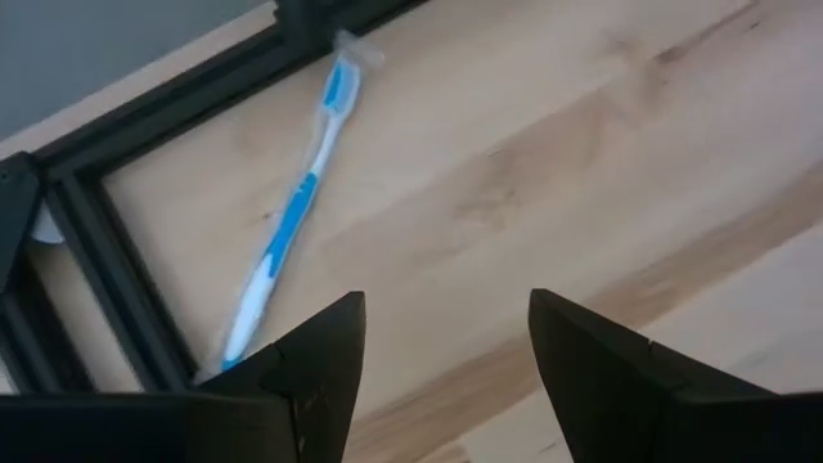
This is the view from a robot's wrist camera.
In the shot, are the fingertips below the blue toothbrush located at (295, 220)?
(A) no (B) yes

(B) yes

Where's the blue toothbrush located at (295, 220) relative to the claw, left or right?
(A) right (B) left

(B) left

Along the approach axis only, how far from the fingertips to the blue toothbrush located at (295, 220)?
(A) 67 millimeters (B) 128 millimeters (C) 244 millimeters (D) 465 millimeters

(B) 128 millimeters

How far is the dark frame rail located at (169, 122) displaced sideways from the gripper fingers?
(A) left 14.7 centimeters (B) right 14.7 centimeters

(A) left 14.7 centimeters

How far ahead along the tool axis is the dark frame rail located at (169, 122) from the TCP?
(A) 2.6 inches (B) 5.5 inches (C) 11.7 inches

(B) 5.5 inches

